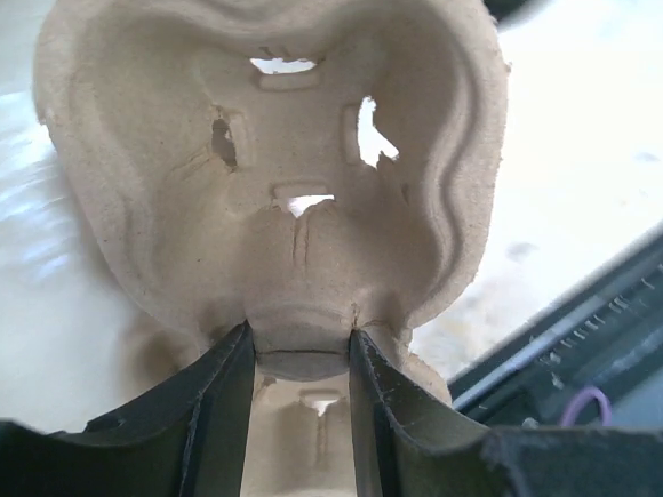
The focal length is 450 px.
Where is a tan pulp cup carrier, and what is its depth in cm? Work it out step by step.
Pixel: (188, 146)
Opposite edges: (102, 250), (482, 250)
Size in the image = 482 − 102 = 380 px
Physical size ≈ 10.0 cm
Depth = focal length × physical size ÷ size in the image = 450 × 10.0 ÷ 380 = 11.8 cm
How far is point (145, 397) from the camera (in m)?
0.087
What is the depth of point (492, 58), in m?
0.088
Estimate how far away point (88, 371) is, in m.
0.276
